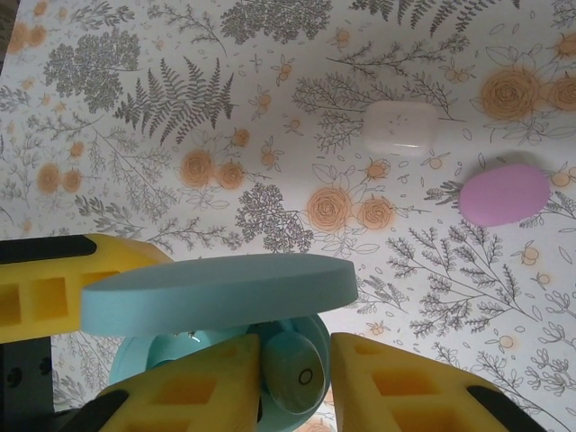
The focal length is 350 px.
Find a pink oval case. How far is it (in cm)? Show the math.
Pixel: (502, 195)
Edge pixels: (498, 169), (510, 222)
Apparent size = √((510 − 498)² + (222 − 169)²) = 54 px
Physical size ≈ 4.0 cm
Depth = focal length × physical size ÷ apparent size = 350 × 4.0 ÷ 54 = 25.9 cm
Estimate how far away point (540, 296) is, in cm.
26.0
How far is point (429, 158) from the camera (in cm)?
29.5
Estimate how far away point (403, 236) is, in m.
0.296
